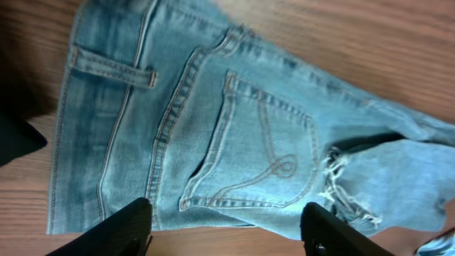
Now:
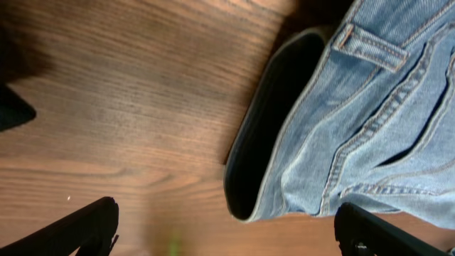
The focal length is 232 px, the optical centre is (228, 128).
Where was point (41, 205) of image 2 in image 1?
[39, 223]
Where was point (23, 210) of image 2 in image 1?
[23, 228]
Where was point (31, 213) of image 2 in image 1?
[30, 231]
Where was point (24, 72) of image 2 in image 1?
[37, 112]
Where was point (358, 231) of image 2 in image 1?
on the gripper
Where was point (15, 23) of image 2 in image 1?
[35, 79]
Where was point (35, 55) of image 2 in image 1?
[46, 100]
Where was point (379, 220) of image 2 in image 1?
on the gripper
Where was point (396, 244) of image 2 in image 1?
on the gripper
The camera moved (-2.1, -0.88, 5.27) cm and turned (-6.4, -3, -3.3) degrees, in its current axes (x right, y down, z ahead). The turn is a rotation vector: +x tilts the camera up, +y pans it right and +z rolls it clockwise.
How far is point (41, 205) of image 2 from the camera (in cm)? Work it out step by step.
Same point in image 1: (39, 223)
Lens distortion: small
Corrected for the turn = (39, 223) rotated by (6.4, 3, 3.3) degrees = (60, 181)
Shift in y = 181 - 205 = -24 px
Pixels from centre = 181 - 128 = 53 px
Depth = (focal length * move down - pixels from centre * move ahead) / shift = (232 * (-0.88) - 53 * 5.27) / (-24) = (-204.16 - 279.31) / (-24) = -483.47 / (-24) = 20.1 cm
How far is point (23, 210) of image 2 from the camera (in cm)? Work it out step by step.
Same point in image 1: (23, 228)
Lens distortion: small
Corrected for the turn = (23, 228) rotated by (6.4, 3, 3.3) degrees = (46, 185)
Shift in y = 185 - 210 = -25 px
Pixels from centre = 185 - 128 = 57 px
Depth = (focal length * move down - pixels from centre * move ahead) / shift = (232 * (-0.88) - 57 * 5.27) / (-25) = (-204.16 - 300.39) / (-25) = -504.55 / (-25) = 20.2 cm
